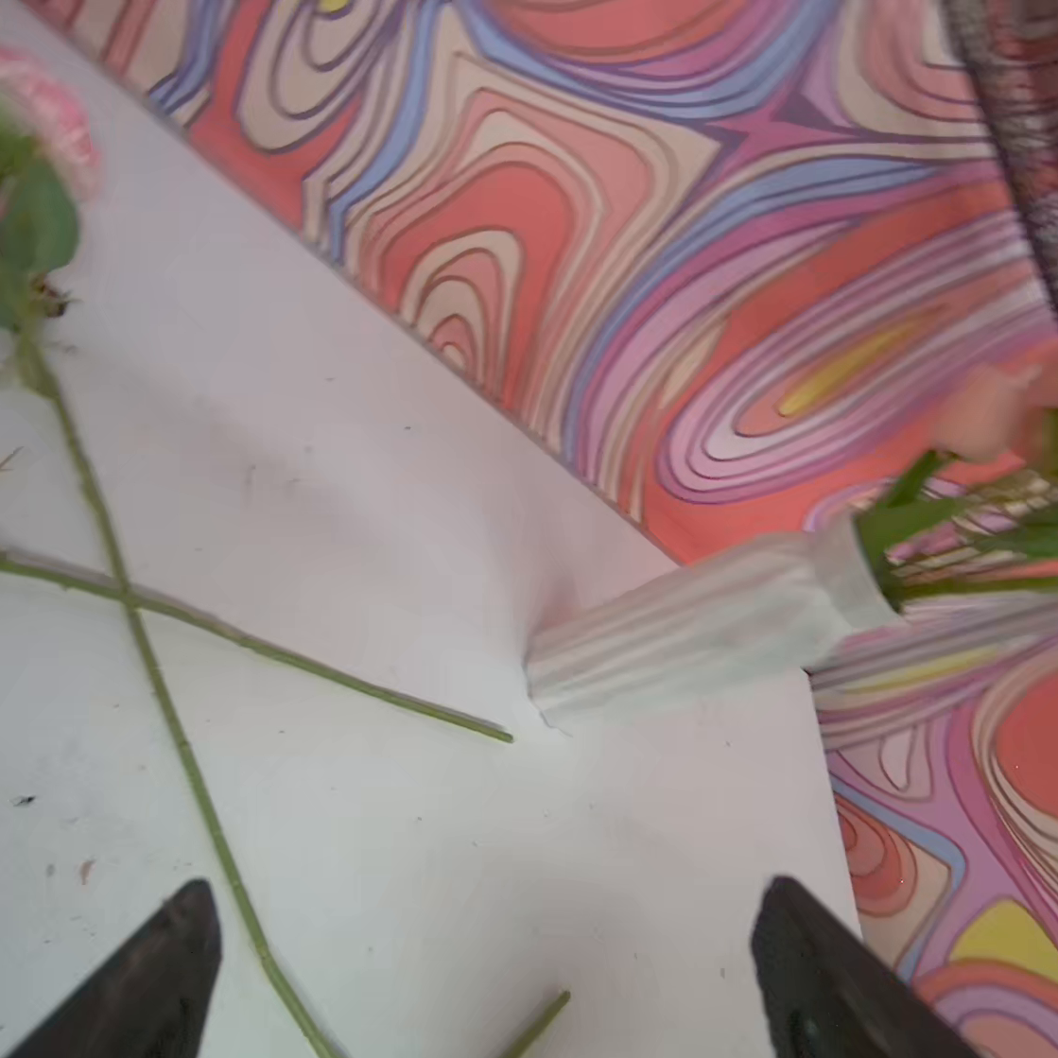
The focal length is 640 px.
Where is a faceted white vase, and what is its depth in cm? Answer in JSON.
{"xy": [743, 616], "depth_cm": 37.1}
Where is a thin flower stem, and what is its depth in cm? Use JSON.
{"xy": [529, 1037], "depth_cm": 36.9}
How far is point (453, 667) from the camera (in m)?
0.433
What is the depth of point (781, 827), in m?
0.679
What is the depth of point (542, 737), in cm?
46.9
